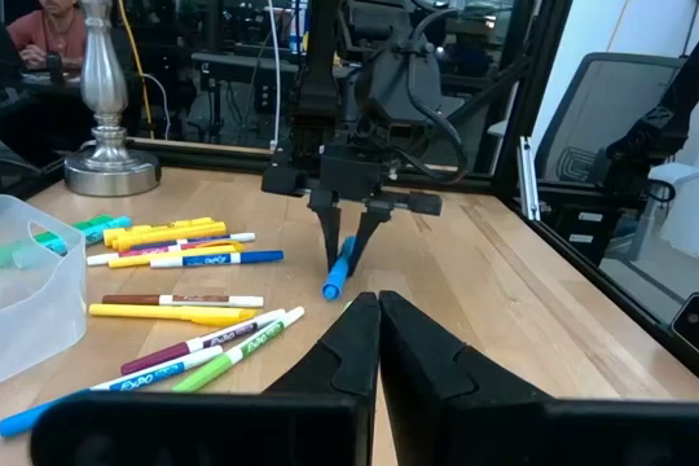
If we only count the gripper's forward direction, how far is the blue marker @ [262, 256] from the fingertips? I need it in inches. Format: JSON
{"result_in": 13.0}
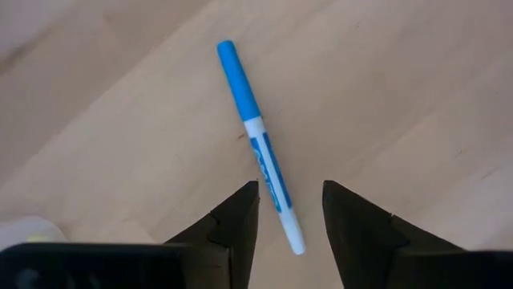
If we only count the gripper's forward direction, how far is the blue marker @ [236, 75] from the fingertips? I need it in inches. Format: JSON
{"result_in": 2.5}
